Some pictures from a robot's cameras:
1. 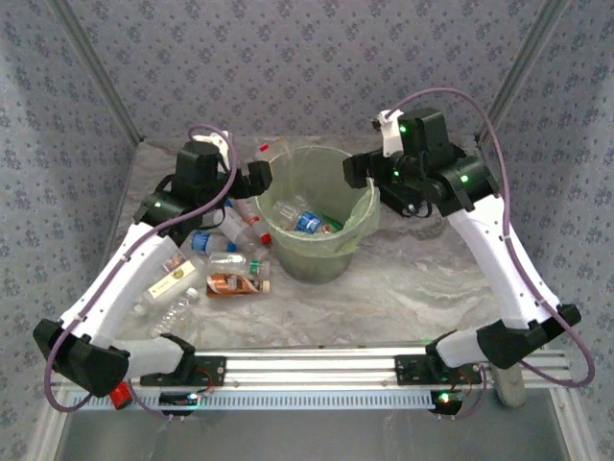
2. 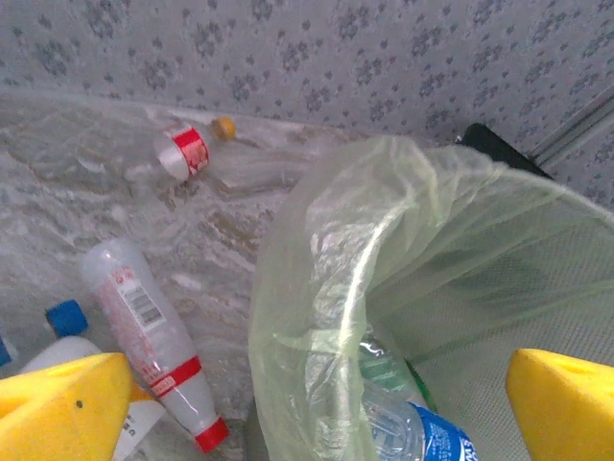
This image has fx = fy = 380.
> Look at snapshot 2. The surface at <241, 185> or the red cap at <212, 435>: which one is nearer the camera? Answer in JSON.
{"estimate": "red cap at <212, 435>"}
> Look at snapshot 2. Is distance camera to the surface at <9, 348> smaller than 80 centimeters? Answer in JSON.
{"estimate": true}
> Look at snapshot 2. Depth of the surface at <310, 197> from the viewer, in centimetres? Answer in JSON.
{"estimate_cm": 16.2}
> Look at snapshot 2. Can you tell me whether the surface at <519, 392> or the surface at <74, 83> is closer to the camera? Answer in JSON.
{"estimate": "surface at <519, 392>"}
